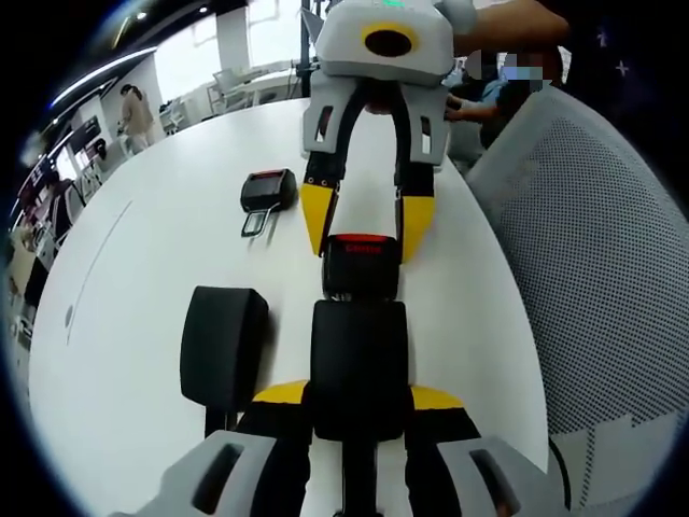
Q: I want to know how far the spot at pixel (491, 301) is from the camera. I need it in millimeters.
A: 159 millimeters.
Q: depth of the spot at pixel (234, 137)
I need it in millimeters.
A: 344 millimeters.
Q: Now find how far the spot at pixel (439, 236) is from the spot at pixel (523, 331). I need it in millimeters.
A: 114 millimeters.
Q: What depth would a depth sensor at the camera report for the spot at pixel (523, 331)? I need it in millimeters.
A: 144 millimeters.
